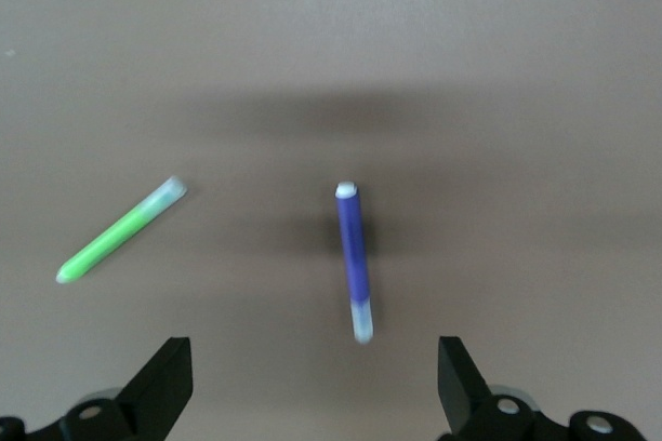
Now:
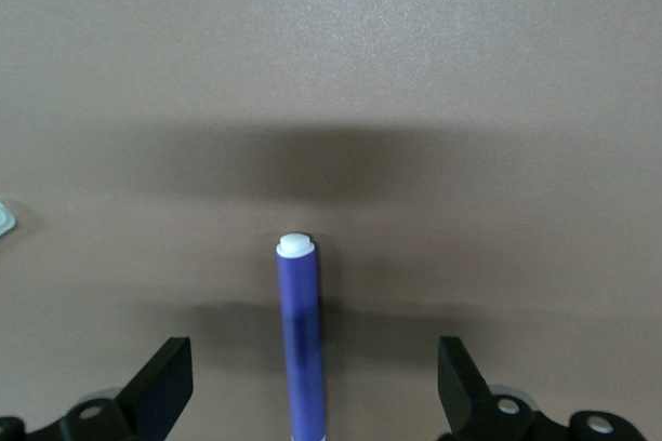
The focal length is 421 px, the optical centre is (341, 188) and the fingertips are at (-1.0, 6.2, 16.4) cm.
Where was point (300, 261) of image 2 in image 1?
[350, 200]
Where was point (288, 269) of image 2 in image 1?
[343, 205]
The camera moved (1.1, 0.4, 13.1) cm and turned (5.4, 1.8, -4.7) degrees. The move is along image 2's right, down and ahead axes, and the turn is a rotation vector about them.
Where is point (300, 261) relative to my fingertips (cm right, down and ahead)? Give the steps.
Same point in image 1: (350, 200)
Lens distortion: small
Corrected for the turn = (350, 200) rotated by (-5.4, -1.8, 4.7) degrees = (334, 240)
Disparity in x = 334 − 300 = 34 px
Pixels from centre = 334 − 341 = -7 px
Depth = (focal length × move right − pixels from centre × move ahead) / disparity = (421 × 1.1 − (-7) × 13.1) / 34 = (463.1 − (-91.7)) / 34 = 554.8 / 34 = 16.3 cm
Right of the camera = (x − centre x) × depth / focal length = (300 − 341) × 16.3 / 421 = -1.6 cm
Down from the camera = (y − centre y) × depth / focal length = (261 − 188) × 16.3 / 421 = 2.8 cm
From the fingertips = (right, down, depth) − fingertips = (-1.6, 2.8, 16.3) − (-1.0, 6.2, 16.4) = (-0.6, -3.4, -0.1) cm
Would closing now pinch that exact spot? no
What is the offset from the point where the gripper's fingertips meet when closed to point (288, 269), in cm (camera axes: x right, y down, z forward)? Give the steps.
Same point in image 1: (343, 205)
Lens distortion: small
Corrected for the turn = (343, 205) rotated by (-5.4, -1.8, 4.7) degrees = (327, 245)
Disparity in x = 327 − 288 = 39 px
Pixels from centre = 327 − 341 = -14 px
Depth = (focal length × move right − pixels from centre × move ahead) / disparity = (421 × 1.1 − (-14) × 13.1) / 39 = (463.1 − (-183.4)) / 39 = 646.5 / 39 = 16.6 cm
Right of the camera = (x − centre x) × depth / focal length = (288 − 341) × 16.6 / 421 = -2.1 cm
Down from the camera = (y − centre y) × depth / focal length = (269 − 188) × 16.6 / 421 = 3.2 cm
From the fingertips = (right, down, depth) − fingertips = (-2.1, 3.2, 16.6) − (-1.0, 6.2, 16.4) = (-1.1, -3.0, 0.2) cm
Would closing now pinch that exact spot? no
